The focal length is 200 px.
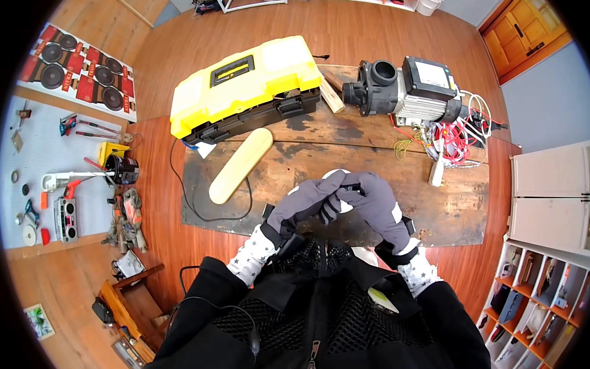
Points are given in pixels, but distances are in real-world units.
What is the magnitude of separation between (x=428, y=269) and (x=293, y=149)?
49.3cm

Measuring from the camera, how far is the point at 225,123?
19.43 inches

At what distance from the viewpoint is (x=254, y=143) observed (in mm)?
613

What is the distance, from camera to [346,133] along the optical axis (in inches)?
23.29

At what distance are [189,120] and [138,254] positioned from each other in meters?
2.02

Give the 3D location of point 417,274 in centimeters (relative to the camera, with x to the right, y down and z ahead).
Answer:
(23.7, 17.5, 30.9)

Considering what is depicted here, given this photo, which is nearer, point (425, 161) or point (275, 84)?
point (275, 84)

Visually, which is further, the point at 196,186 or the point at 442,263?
the point at 442,263

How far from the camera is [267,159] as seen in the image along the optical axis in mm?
622

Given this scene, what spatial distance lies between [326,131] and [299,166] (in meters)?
0.14

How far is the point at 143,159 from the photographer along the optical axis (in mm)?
1620

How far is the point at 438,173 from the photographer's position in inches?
19.86

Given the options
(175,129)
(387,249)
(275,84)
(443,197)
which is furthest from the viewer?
(443,197)

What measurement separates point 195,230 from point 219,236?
23.7 cm

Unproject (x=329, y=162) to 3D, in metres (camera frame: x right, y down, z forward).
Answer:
(0.104, -0.065, 0.597)

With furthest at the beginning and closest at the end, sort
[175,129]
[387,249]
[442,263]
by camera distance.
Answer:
[442,263], [175,129], [387,249]

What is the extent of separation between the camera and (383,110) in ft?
1.46

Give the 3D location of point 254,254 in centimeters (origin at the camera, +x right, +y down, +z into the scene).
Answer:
(-7.7, 13.1, 35.9)

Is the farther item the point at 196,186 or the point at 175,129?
the point at 196,186

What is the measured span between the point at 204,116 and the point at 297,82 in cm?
22.8

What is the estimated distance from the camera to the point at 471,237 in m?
0.53

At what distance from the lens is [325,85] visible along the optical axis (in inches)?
22.79

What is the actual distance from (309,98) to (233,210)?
1.354 ft
